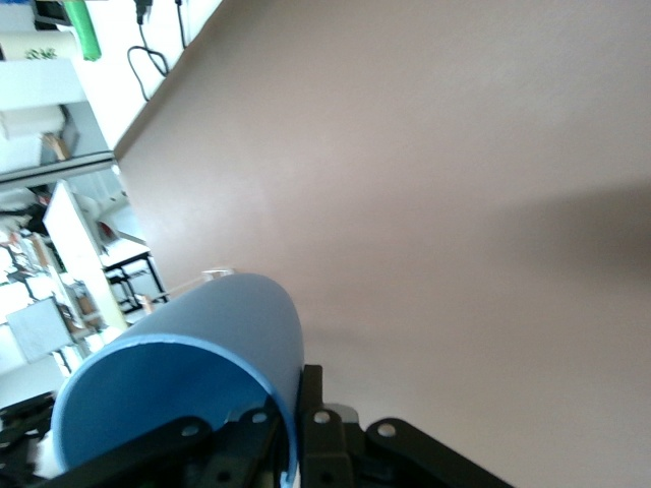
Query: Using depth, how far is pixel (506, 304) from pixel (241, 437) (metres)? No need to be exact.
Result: 0.36
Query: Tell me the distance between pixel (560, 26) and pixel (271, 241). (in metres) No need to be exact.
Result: 0.52
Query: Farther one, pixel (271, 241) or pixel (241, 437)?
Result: pixel (271, 241)
